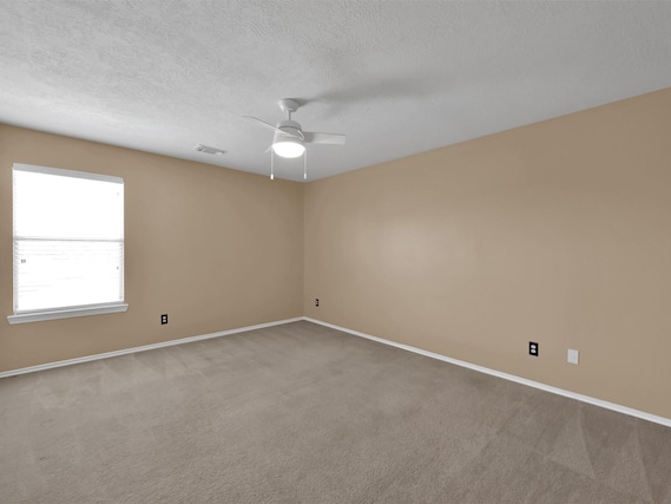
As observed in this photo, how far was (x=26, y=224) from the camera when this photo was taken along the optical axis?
3.36 meters

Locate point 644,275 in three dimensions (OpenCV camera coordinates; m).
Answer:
(2.47, 0.19, 2.54)

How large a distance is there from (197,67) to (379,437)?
2.88 meters

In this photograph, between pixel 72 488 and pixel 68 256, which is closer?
pixel 72 488

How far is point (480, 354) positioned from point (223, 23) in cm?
371

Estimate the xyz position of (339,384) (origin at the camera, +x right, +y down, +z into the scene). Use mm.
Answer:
(36, 1304, 3159)

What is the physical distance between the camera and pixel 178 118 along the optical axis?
305 cm

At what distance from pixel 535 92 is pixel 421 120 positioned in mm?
947

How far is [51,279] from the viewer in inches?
138

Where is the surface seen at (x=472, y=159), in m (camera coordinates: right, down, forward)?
(1.55, -1.04, 3.61)

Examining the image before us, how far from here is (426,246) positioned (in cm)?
405

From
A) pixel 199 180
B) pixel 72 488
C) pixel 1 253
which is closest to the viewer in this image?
pixel 72 488

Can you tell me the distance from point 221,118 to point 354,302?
317 centimetres

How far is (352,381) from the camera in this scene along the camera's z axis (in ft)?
10.5

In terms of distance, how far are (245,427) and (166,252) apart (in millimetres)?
2845

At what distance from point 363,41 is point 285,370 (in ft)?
10.2

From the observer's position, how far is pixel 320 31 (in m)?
1.86

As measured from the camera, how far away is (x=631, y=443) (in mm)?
2205

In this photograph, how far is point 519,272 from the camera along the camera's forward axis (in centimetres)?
324

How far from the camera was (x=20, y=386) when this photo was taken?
120 inches

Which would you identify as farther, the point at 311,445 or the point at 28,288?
the point at 28,288

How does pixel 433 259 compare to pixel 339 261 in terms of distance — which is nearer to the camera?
pixel 433 259

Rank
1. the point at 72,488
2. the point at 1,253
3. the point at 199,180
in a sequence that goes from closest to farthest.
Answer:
the point at 72,488
the point at 1,253
the point at 199,180
